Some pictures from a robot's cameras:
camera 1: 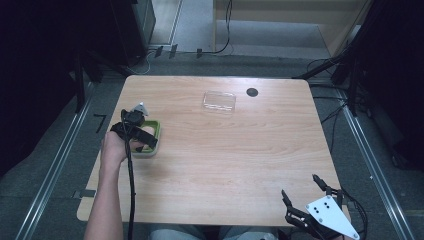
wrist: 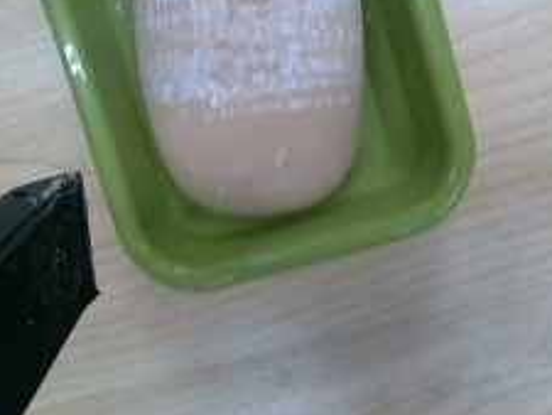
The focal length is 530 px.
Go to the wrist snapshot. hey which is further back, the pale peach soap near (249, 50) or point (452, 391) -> point (452, 391)
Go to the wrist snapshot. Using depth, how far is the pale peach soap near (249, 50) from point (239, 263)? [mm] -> 53 mm
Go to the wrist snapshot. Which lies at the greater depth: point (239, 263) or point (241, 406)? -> point (241, 406)
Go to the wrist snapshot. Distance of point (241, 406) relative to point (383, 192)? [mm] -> 90 mm
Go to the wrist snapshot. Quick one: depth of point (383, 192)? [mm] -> 142 mm
